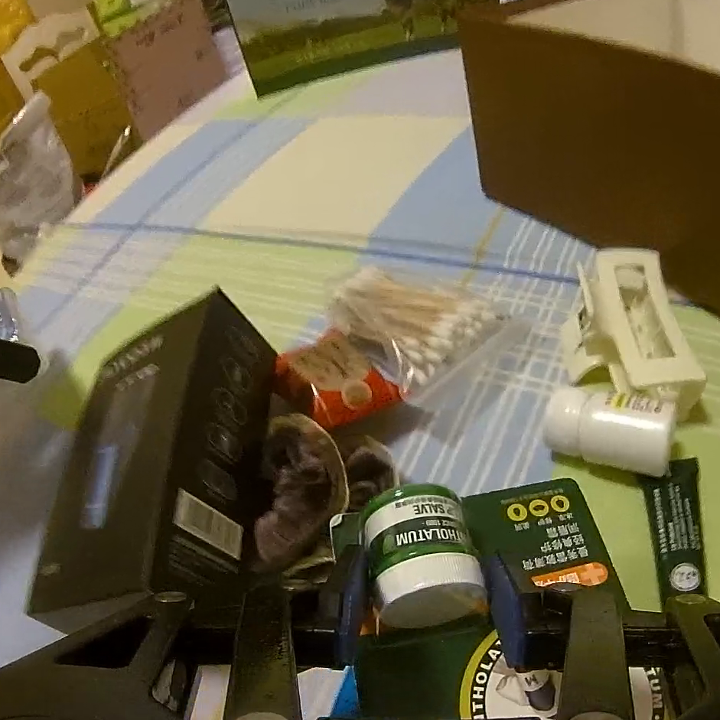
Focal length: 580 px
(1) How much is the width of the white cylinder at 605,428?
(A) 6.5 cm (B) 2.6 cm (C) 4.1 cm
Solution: (B)
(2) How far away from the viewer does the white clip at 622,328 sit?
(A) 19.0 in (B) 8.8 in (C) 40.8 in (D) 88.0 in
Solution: (B)
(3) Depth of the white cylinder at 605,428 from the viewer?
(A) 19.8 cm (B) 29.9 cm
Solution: (A)
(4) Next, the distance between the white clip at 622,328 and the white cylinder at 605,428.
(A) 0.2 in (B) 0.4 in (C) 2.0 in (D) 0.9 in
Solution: (C)
